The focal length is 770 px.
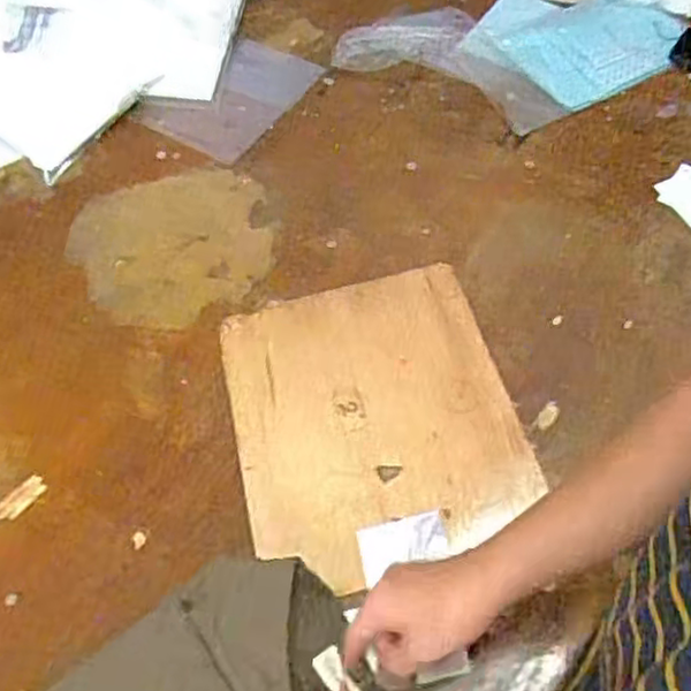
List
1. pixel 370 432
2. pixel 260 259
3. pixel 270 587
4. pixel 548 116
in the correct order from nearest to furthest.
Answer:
pixel 270 587 → pixel 370 432 → pixel 260 259 → pixel 548 116

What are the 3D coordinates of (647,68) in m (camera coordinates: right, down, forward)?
(0.399, -0.363, 0.934)

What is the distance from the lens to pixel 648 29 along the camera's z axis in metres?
0.968

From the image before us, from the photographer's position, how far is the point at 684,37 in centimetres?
95.9

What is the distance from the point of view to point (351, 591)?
2.124ft

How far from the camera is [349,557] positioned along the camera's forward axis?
65.8 cm

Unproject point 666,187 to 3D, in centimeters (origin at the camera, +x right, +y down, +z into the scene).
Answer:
(37.1, -18.2, 83.7)

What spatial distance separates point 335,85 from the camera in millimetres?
952

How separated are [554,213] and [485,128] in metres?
0.152

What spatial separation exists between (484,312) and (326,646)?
33.2 centimetres

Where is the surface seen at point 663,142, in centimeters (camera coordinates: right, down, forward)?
(38.7, -24.6, 87.3)

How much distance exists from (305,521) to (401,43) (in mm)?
642

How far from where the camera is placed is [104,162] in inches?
34.41

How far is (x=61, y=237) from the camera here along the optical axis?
0.839m

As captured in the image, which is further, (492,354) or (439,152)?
(439,152)

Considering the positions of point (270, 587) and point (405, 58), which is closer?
point (270, 587)

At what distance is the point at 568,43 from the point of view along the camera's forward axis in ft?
3.117

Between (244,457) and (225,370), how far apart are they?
91 mm

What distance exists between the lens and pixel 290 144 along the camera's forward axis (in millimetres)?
914

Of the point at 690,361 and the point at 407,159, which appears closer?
the point at 690,361

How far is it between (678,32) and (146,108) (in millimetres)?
713

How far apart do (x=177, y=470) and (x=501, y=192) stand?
17.82 inches

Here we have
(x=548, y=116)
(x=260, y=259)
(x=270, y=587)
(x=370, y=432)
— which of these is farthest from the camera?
(x=548, y=116)
